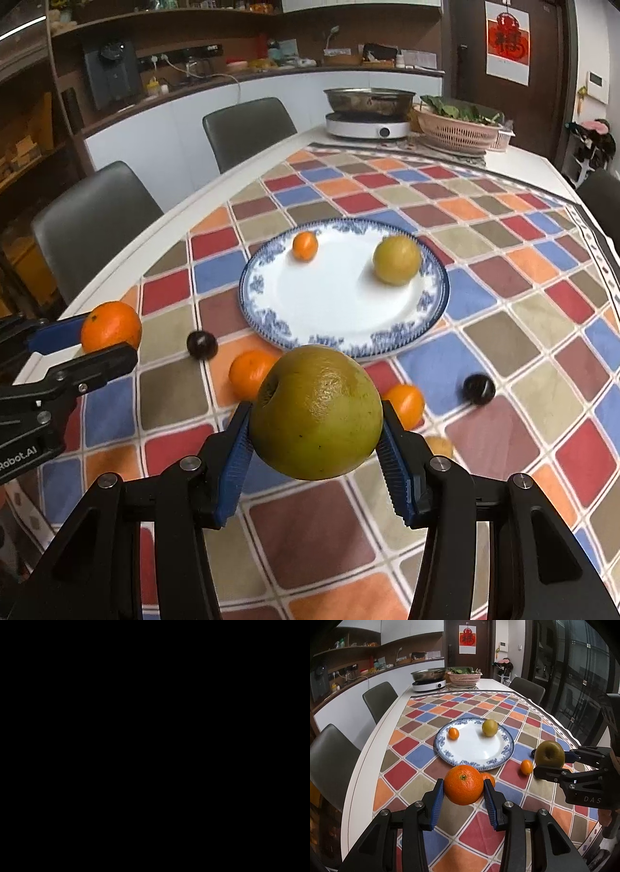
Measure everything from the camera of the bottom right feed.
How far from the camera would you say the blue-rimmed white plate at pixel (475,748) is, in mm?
312 millimeters

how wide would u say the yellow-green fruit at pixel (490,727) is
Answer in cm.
4.8 centimeters

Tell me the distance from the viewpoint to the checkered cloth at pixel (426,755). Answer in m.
0.295 meters

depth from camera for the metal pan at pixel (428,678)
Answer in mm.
651 millimeters

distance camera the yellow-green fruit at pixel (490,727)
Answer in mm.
321 millimeters

